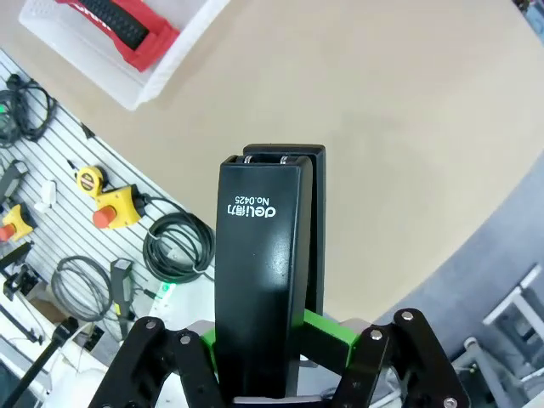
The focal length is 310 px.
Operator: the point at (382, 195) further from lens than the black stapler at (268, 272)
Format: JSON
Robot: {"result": true}
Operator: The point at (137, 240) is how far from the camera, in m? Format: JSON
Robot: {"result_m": 0.644}
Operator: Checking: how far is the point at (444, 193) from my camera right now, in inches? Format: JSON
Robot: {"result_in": 16.1}
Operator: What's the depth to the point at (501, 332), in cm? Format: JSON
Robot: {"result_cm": 159.5}
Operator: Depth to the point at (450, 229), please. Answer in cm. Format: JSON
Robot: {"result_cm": 42.9}
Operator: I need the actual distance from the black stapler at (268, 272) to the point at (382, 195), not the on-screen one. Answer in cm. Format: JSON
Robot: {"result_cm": 37.0}
